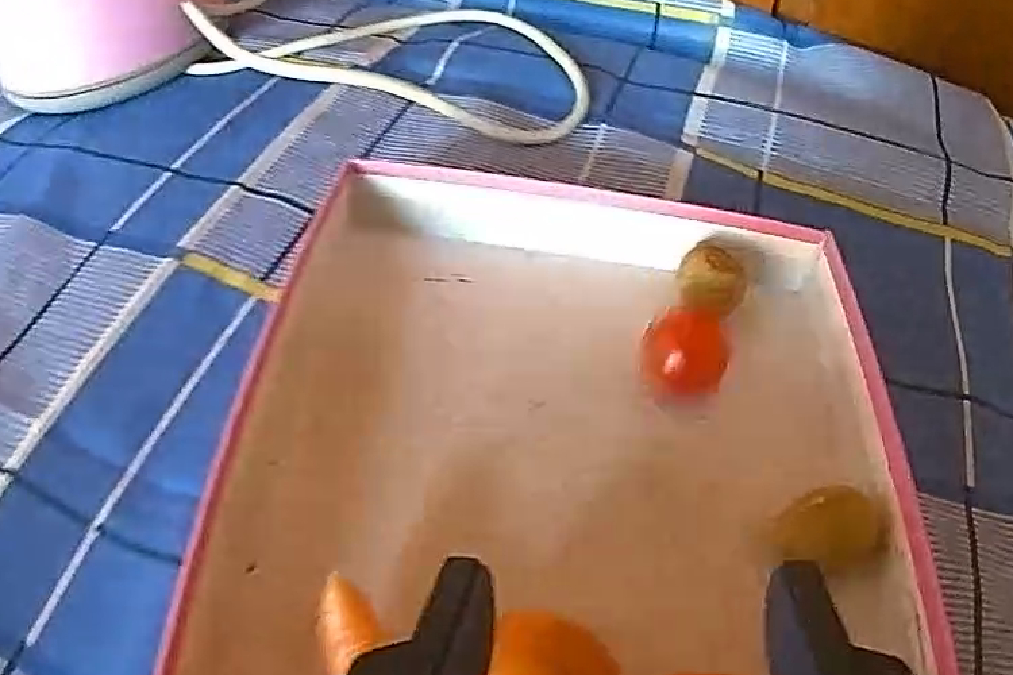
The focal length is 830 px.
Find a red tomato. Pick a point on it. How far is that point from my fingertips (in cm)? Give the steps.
Where the fingertips would meet: at (623, 578), depth ≈ 13.1 cm
Red tomato: at (681, 350), depth ≈ 26.8 cm
Forward = object depth − fingertip depth = 26.8 − 13.1 = 13.7 cm
Right of the fingertips ≈ 1.9 cm
Down from the fingertips ≈ -3.8 cm
Total distance = √(forward² + right² + down²) = √(13.7² + 1.9² + (-3.8)²) = 14.3 cm
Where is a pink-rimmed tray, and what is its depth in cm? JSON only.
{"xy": [440, 392], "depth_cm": 25.9}
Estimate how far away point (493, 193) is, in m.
0.298
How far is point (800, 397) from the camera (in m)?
0.284
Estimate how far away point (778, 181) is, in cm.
38.4
